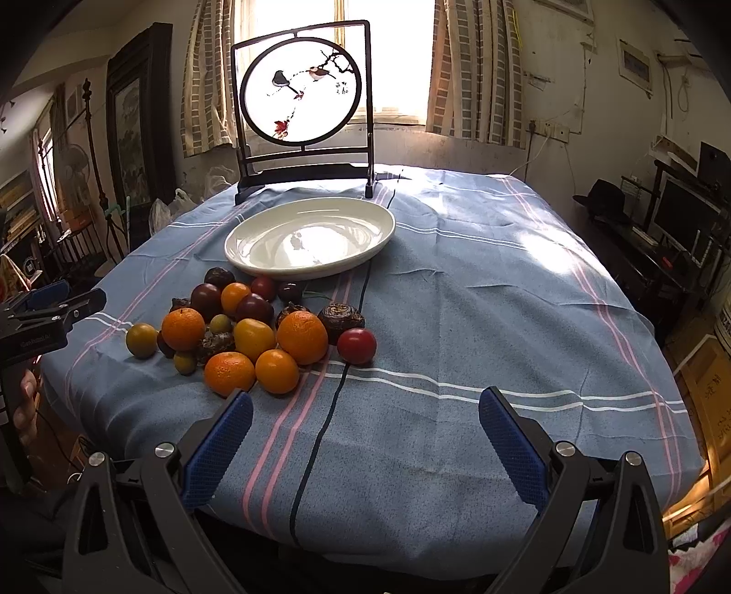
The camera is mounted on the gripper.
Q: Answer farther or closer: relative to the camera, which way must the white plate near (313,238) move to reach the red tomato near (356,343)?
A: Closer
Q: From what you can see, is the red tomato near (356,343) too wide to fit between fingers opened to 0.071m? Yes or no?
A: No
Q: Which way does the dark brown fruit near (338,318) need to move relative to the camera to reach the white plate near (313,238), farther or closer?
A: Farther
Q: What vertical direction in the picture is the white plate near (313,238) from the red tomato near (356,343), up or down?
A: Up
